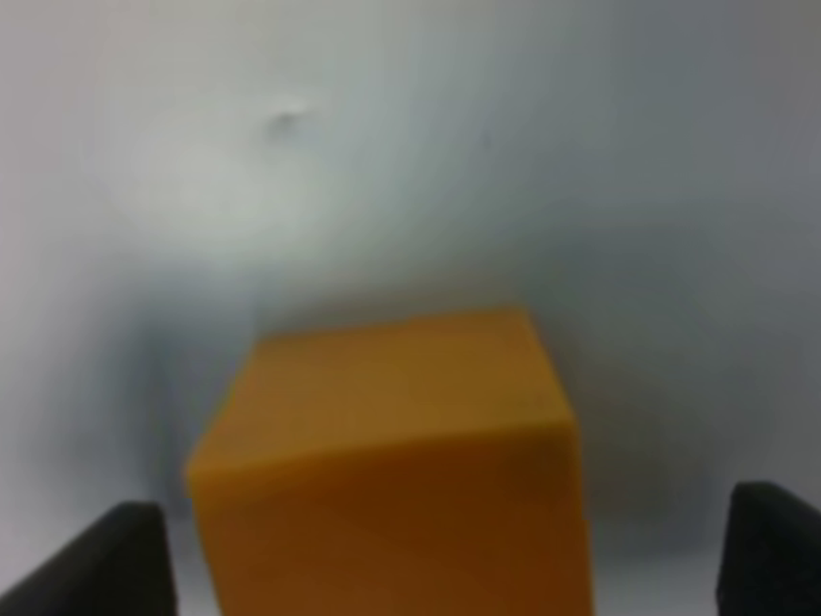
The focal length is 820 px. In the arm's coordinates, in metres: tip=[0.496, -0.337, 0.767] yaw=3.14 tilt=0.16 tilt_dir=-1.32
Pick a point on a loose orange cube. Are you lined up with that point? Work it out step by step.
Loose orange cube: at (396, 474)
Where the gripper would land: (428, 531)
Error right in the picture ≈ -0.004 m
Error up in the picture ≈ 0.021 m
Picture right, in the arm's axes = (cos(yaw), sin(yaw)) = (cos(3.14), sin(3.14)) = (-1.000, 0.002)
Picture up, in the arm's axes = (-sin(yaw), cos(yaw)) = (-0.002, -1.000)
Move = error right × picture right + error up × picture up = -0.004 × (-1.000, 0.002) + 0.021 × (-0.002, -1.000) = (0.004, -0.021) m
Target = tip + move = (0.496, -0.337) + (0.004, -0.021) = (0.500, -0.358) m
Length of the move = √(0.004² + (-0.021)²) = 0.021 m
Lined up (within 0.02 m)? 0.021 ≥ 0.02, so no
